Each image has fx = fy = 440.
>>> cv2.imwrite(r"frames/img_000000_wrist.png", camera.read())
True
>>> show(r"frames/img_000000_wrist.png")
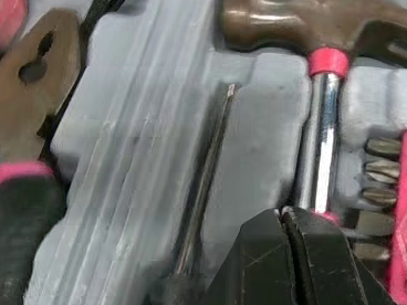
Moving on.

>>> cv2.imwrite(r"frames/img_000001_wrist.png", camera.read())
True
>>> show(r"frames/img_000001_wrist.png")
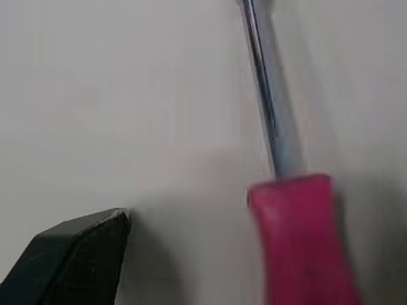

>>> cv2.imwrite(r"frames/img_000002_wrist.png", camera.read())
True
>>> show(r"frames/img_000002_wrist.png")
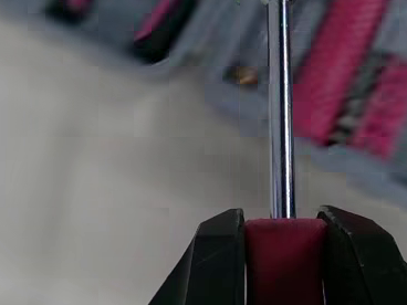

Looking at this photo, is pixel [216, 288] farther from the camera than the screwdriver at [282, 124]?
No
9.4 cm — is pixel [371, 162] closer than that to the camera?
No
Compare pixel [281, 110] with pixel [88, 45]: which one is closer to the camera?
Pixel [281, 110]
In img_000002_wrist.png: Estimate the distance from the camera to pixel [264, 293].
7.8 cm
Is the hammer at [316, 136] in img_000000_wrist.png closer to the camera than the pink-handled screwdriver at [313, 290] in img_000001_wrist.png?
No
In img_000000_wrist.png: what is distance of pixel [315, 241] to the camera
7.5 cm
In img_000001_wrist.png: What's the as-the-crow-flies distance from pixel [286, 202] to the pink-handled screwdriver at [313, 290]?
2.0 cm
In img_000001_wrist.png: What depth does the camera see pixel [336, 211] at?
10.0 cm
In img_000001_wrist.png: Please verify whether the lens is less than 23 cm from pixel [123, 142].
Yes
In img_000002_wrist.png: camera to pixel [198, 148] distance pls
18.8 cm
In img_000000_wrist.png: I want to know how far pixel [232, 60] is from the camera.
13.7 cm
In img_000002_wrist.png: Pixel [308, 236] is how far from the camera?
8.2 cm
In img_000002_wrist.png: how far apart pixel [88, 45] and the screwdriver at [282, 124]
11.6 cm
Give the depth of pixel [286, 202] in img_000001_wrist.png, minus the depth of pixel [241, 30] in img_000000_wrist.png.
-4.4 cm
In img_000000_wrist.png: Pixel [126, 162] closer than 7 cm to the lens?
No
